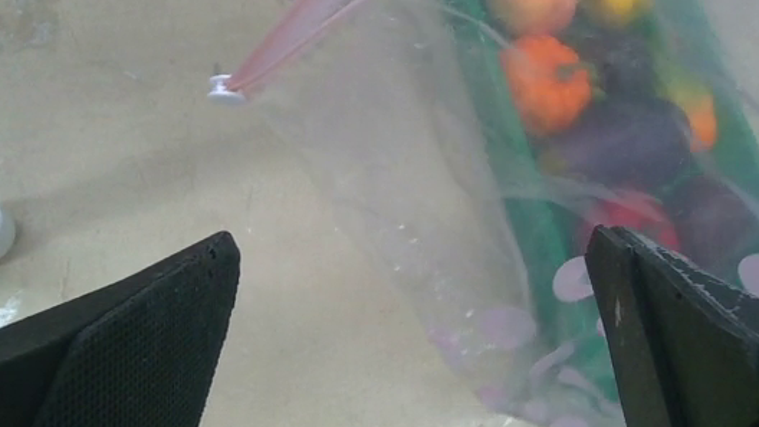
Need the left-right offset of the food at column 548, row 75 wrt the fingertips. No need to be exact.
8 centimetres right
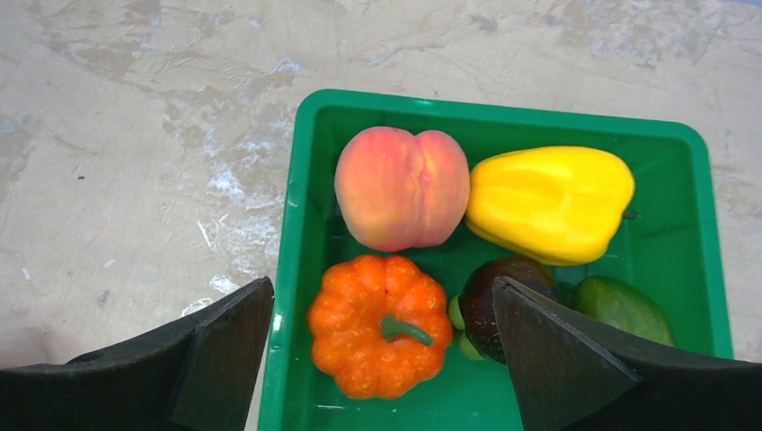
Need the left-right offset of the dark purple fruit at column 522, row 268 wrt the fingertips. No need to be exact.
8 centimetres right
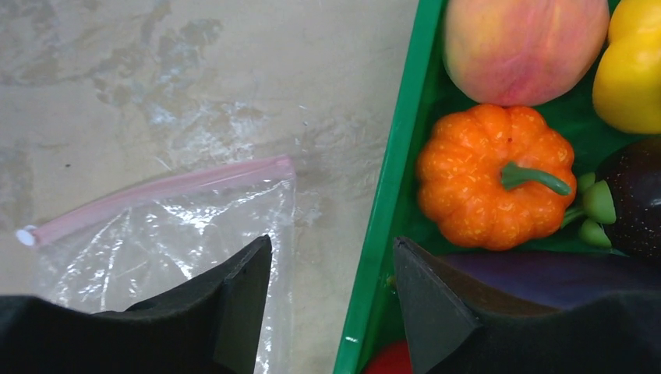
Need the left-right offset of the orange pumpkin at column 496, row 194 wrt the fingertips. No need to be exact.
8 centimetres right
